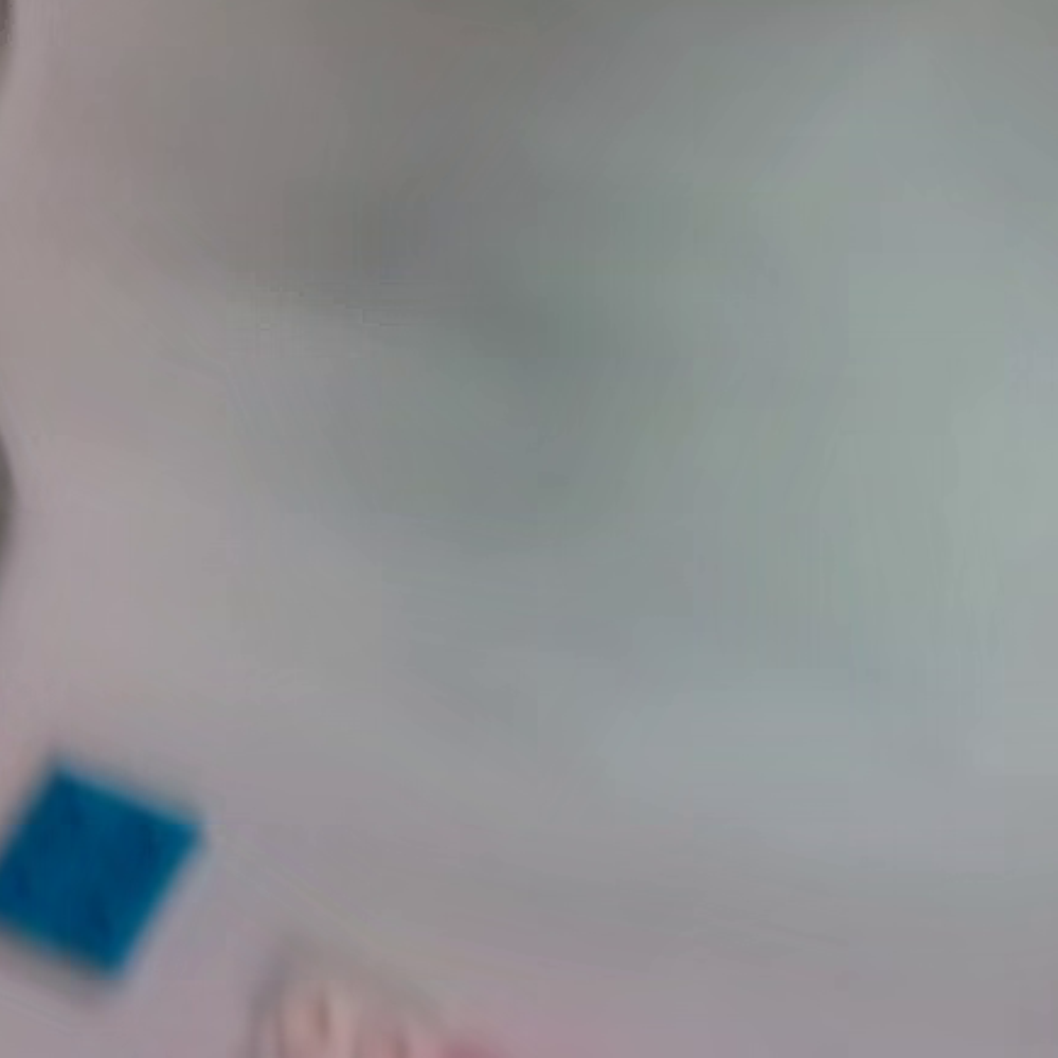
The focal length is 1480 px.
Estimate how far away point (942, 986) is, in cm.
28.8
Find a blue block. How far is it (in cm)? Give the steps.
Position in the image: (83, 869)
Edge pixels: (39, 957), (123, 790)
Span in pixels = √((123 − 39)² + (957 − 790)²) = 187 px
Real span ≈ 3.3 cm
Depth = focal length × real span ÷ span in pixels = 1480 × 3.3 ÷ 187 = 26.1 cm
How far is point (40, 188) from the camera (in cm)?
34.9
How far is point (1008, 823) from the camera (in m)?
0.302
